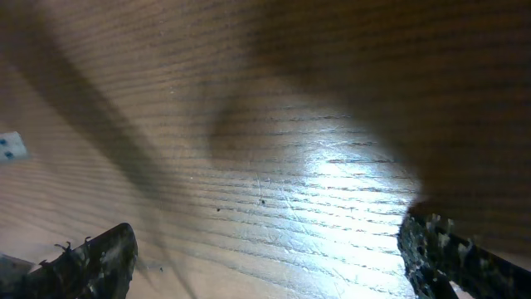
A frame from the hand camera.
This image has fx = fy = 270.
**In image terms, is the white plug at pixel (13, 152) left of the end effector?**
yes

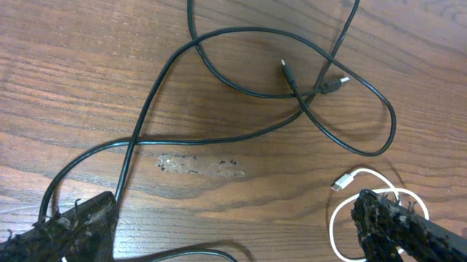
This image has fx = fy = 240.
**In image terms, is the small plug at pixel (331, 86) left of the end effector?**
no

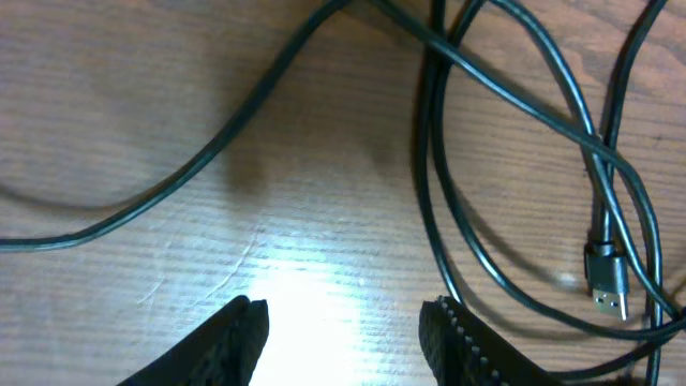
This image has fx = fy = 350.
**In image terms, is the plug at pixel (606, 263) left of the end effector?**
no

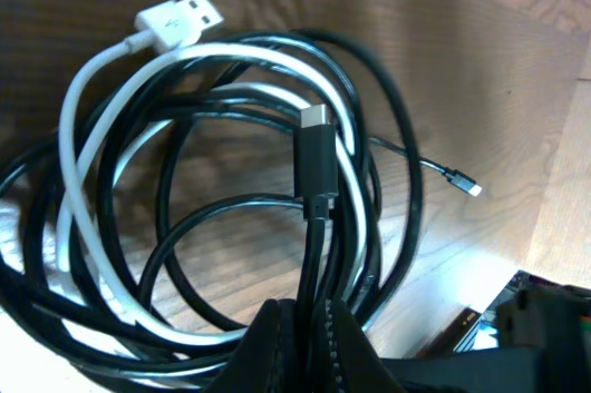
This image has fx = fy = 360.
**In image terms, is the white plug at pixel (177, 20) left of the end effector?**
yes

